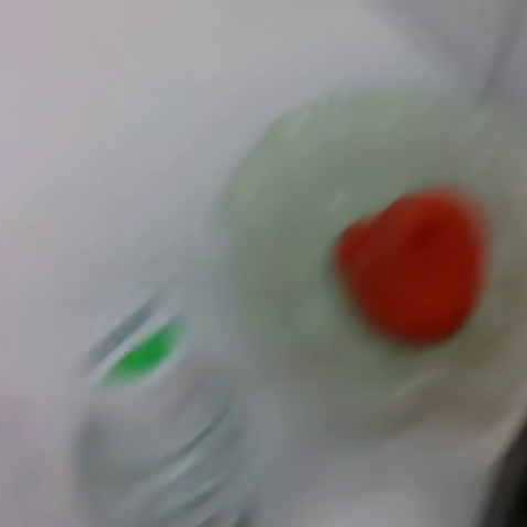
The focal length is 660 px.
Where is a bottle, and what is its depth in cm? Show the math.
Position in the image: (163, 452)
Opposite edges: (85, 410), (236, 410)
Size in the image = 236 - 85 = 151 px
Actual size ~ 7.8 cm
Depth = focal length * actual size / size in the image = 660 * 7.8 / 151 = 34.1 cm
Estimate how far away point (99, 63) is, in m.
0.51
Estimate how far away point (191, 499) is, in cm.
32.6
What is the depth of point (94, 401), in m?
0.35
